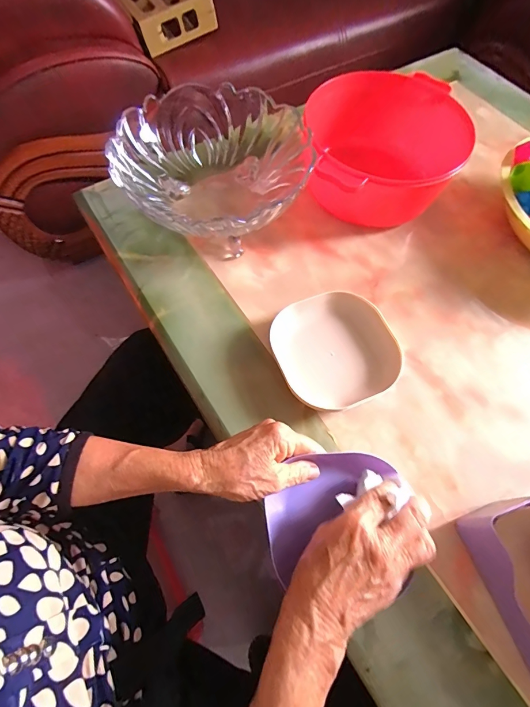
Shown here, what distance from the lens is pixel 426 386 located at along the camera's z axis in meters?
0.404

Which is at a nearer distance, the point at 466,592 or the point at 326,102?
the point at 466,592

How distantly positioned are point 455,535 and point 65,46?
1035 mm

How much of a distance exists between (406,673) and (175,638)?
22.6 cm

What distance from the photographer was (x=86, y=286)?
1037 millimetres

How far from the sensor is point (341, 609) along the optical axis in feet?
0.820

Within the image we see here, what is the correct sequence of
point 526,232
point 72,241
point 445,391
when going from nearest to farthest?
point 445,391
point 526,232
point 72,241

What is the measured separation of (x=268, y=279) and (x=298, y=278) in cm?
3.8

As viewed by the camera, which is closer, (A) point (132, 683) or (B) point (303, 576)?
(B) point (303, 576)

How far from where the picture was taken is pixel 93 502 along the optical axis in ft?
1.015

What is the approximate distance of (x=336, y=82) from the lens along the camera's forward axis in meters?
0.477

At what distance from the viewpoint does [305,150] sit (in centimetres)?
43.9

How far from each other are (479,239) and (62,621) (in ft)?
1.994

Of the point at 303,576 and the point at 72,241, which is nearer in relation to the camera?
the point at 303,576

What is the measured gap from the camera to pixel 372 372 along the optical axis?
378mm

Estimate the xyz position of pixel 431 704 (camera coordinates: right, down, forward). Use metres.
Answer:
(0.134, 0.283, 0.287)

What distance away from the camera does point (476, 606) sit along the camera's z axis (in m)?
0.315

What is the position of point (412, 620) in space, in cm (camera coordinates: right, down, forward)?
(12.9, 23.5, 31.3)

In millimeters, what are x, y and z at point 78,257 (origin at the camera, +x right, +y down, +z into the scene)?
(-537, -276, 1025)

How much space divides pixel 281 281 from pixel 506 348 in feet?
0.918

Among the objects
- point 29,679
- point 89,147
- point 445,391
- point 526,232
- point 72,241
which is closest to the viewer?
point 29,679

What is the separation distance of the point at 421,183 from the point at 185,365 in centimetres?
34.5

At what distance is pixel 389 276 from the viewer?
46.5cm
